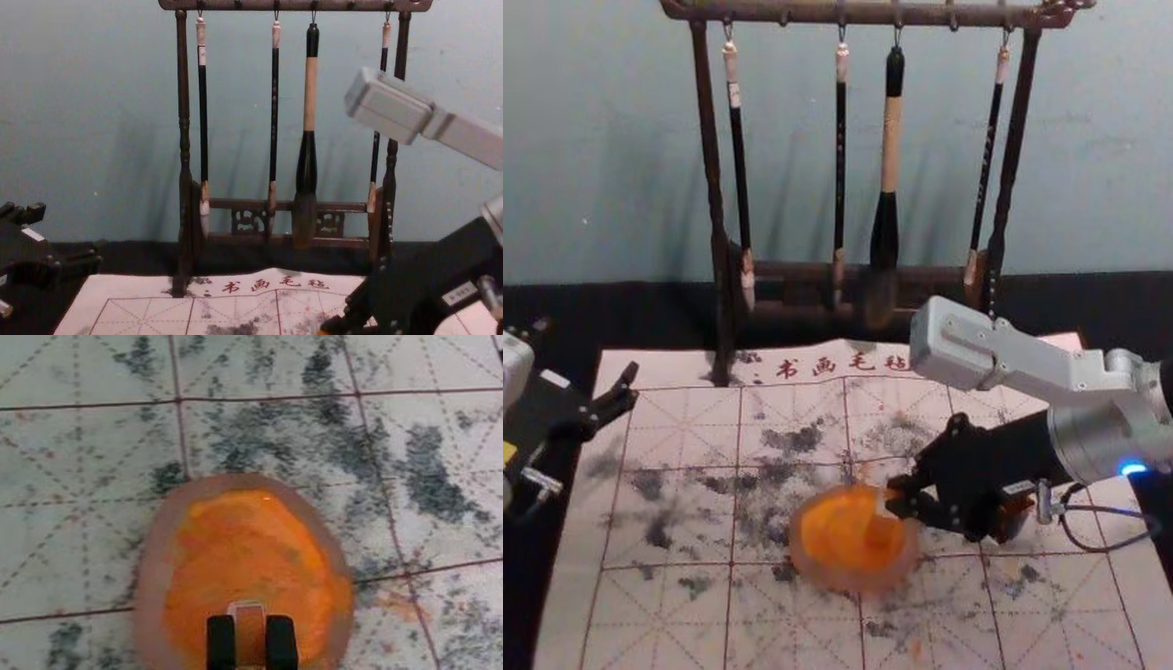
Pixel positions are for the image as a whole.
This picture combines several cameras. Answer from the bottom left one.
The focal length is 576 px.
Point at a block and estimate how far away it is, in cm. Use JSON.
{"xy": [248, 637], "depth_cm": 15.2}
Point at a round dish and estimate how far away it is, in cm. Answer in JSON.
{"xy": [153, 594], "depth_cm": 23.6}
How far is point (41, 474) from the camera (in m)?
0.262
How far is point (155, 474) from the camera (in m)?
0.273
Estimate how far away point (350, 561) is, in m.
0.271
